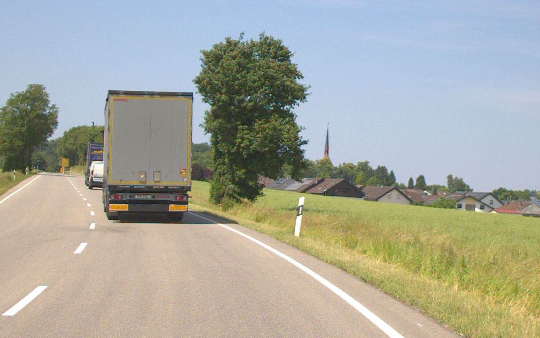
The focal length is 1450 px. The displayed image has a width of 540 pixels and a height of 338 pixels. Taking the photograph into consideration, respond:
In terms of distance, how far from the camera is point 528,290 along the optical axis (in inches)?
811

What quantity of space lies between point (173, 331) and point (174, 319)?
101 centimetres

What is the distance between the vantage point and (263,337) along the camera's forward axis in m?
13.7

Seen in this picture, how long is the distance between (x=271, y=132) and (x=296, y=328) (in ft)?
206

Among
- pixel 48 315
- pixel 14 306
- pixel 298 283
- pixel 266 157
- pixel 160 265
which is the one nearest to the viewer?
pixel 48 315

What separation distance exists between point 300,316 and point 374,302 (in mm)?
1956

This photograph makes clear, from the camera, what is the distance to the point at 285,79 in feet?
254

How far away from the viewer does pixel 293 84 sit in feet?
259

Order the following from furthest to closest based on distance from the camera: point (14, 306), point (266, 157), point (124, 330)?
point (266, 157) > point (14, 306) > point (124, 330)

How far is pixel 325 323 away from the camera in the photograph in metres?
14.9

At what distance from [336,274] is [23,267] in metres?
5.01

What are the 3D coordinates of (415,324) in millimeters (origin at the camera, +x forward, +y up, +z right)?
(14936, -1589, 1507)

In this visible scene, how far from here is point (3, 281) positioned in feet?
65.4

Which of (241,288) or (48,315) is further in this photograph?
(241,288)

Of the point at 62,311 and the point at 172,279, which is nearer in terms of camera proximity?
the point at 62,311

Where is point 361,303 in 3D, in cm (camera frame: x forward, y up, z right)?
(1721, -159, 109)

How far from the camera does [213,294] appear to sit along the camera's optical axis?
1841 cm

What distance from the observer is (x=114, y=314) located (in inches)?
612

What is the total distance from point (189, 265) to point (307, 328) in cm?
973

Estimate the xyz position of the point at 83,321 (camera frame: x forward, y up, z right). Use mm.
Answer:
(14937, -1557, -1924)

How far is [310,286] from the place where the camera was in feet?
64.8

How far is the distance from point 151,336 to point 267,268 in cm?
1014
